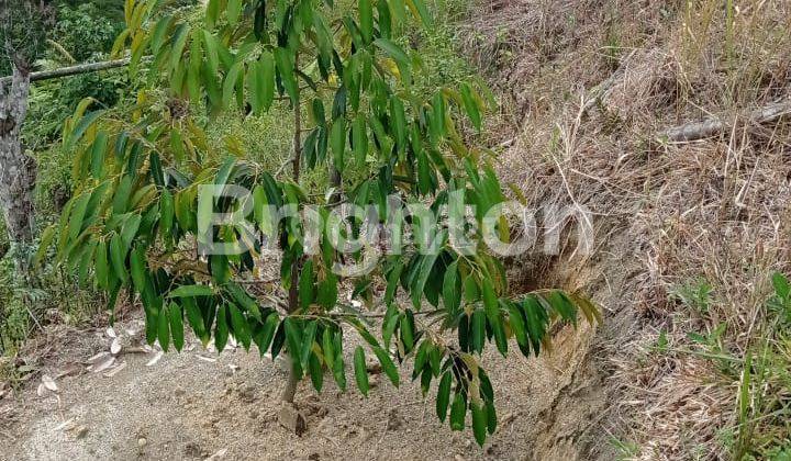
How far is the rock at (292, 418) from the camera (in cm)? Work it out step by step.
Edge pixels: (280, 406), (304, 432)
Physical span ≈ 11.4 cm
Apparent span = √((304 - 280)² + (432 - 406)²) = 35 px
Focal length ≈ 770 px
Distance = focal length · physical span / apparent span = 770 · 11.4 / 35 = 250.8 cm
